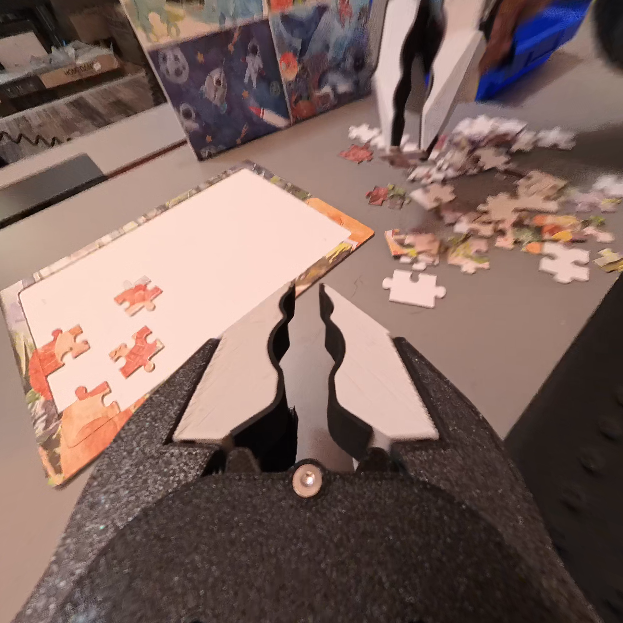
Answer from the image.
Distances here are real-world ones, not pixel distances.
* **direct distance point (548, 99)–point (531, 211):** 25.5 cm
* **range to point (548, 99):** 35.9 cm
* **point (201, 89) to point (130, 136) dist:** 18.7 cm
